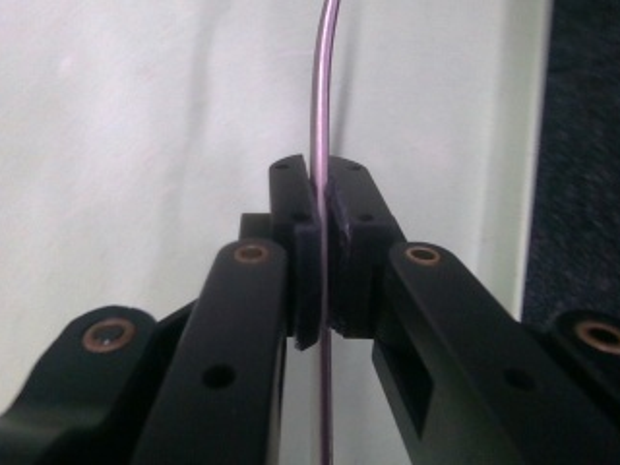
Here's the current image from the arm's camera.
more distant of the point at 372,22 / the point at 0,398	point at 372,22
more distant of the point at 64,316 / the point at 429,76	point at 429,76
more distant of the point at 531,293 / the point at 136,86	point at 531,293
the point at 45,74 distance from lens (m)	0.13
Euclidean the point at 136,86–the point at 45,74 (m)	0.03
the point at 64,316–the point at 531,293 distance (m)	0.17
